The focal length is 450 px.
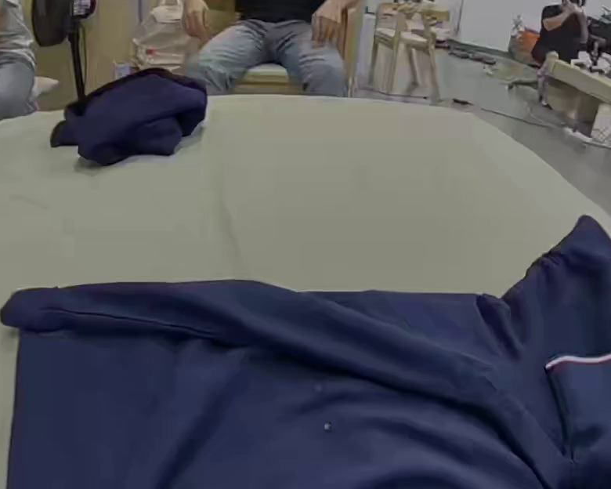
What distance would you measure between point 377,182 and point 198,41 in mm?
1078

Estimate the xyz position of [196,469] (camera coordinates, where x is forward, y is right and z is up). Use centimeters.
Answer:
(25.3, -7.1, -14.2)

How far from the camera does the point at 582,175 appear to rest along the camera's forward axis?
7.856 feet

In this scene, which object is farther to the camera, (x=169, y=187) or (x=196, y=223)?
(x=169, y=187)

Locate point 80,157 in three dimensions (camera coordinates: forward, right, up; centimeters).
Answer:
(70.3, -38.1, 16.3)

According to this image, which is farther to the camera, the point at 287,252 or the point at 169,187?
the point at 169,187

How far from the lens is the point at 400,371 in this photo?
325mm

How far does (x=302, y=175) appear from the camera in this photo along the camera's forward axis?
65.9cm

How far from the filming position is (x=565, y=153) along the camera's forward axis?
2.69m

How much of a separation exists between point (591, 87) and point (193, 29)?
11.410ft

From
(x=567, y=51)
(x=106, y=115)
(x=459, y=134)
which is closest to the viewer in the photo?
(x=106, y=115)

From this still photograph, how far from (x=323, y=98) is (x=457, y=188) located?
0.53 metres

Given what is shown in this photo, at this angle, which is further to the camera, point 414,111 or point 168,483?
point 414,111

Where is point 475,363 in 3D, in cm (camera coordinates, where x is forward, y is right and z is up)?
(32.6, 13.6, -9.0)

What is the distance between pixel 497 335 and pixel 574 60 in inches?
179.84

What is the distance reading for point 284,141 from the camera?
78.2cm

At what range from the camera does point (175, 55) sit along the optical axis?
5.542 ft

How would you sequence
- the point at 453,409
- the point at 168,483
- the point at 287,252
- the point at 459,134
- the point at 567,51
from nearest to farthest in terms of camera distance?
the point at 168,483, the point at 453,409, the point at 287,252, the point at 459,134, the point at 567,51

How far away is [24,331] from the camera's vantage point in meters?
0.35

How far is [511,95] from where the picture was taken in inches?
161.72

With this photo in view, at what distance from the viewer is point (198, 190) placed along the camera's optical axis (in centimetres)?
59.7

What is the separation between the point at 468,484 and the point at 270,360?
0.570 ft

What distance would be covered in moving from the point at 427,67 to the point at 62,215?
3.55m
